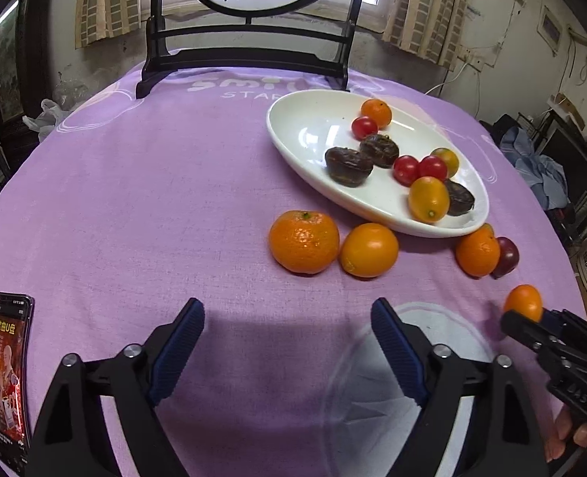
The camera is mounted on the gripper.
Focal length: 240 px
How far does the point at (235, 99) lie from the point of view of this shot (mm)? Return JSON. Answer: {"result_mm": 285}
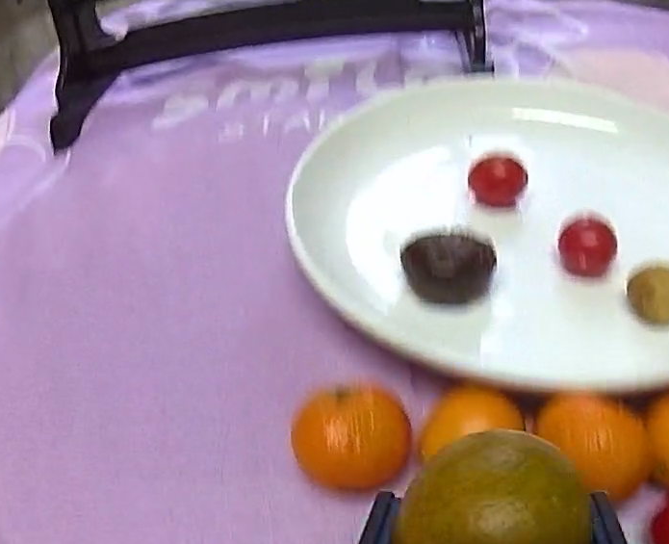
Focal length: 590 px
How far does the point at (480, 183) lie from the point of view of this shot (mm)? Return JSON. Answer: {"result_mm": 303}
